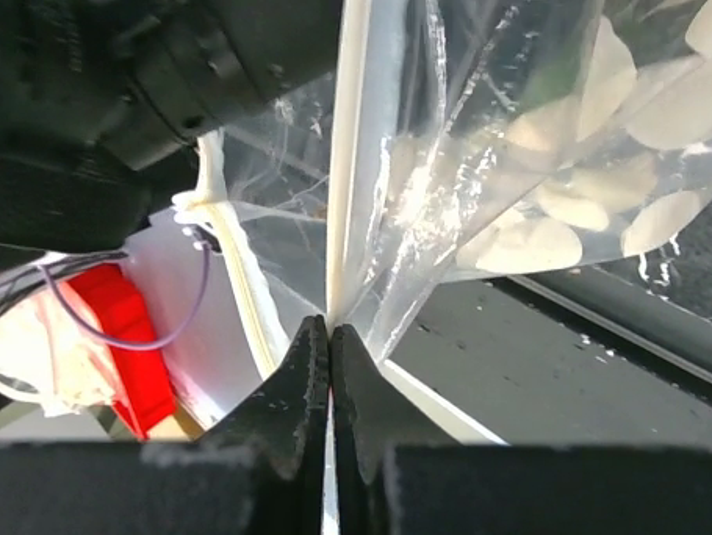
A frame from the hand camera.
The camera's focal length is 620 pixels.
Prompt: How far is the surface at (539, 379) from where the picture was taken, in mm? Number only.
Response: 376

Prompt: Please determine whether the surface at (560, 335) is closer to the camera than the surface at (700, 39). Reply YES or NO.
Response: NO.

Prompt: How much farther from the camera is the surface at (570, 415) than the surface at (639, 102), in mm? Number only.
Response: 132

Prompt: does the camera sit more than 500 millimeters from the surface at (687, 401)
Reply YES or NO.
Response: NO.

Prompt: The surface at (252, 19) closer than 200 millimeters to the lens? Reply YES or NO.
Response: YES.

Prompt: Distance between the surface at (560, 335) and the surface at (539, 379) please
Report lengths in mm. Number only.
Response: 40

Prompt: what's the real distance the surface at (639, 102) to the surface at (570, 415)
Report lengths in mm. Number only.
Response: 202

